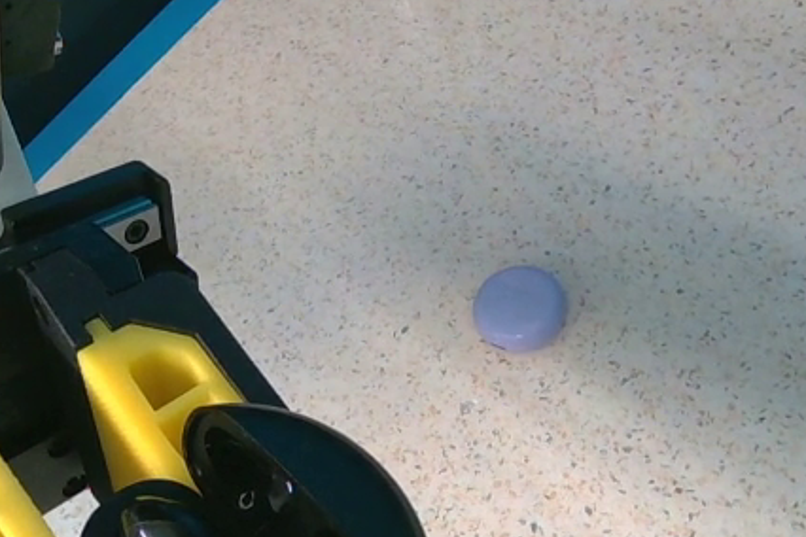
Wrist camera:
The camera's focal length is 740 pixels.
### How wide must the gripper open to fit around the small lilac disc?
1.9 inches

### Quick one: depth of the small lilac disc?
15.4 inches

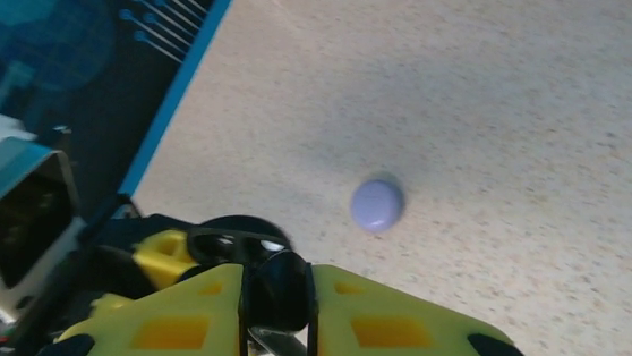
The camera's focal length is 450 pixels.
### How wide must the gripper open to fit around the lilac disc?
1.9 inches

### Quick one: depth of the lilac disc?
15.8 inches

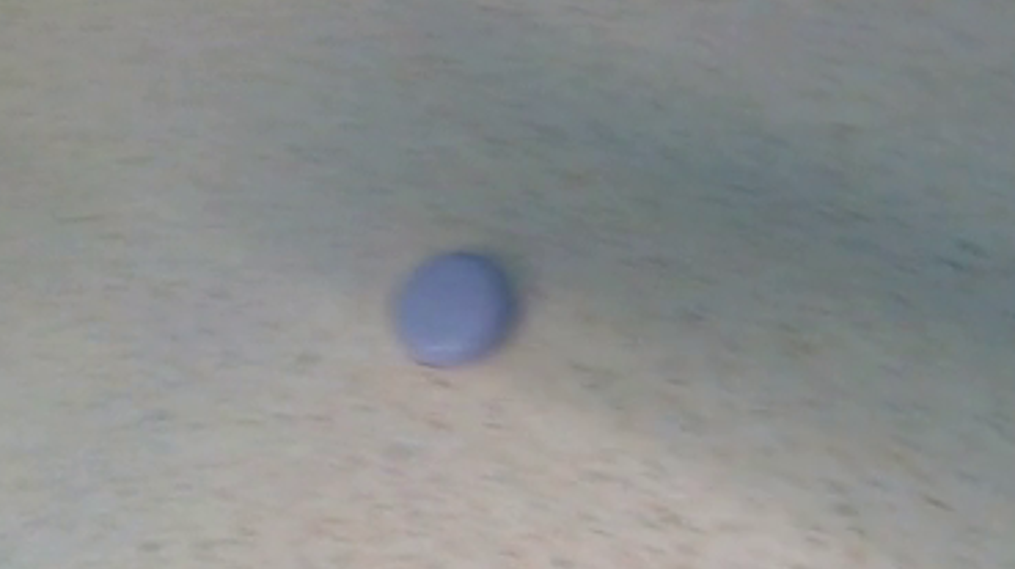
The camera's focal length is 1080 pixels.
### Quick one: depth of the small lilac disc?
16.7 inches

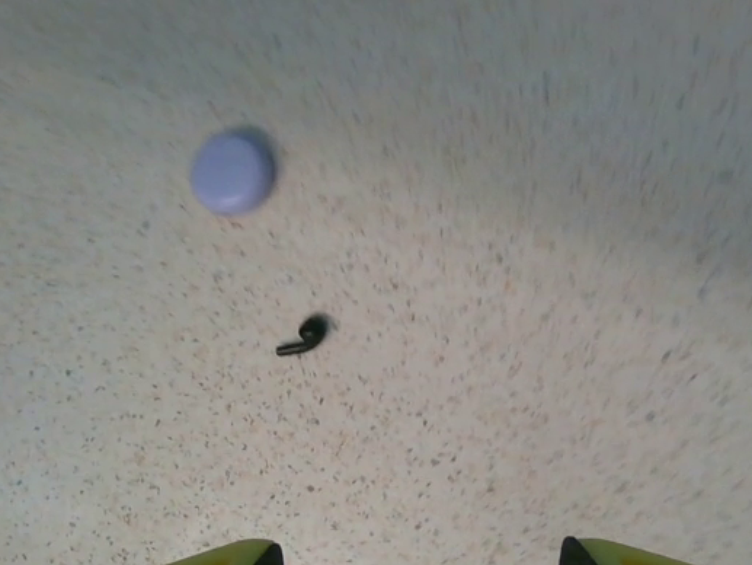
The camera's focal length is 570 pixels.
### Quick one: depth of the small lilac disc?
12.9 inches

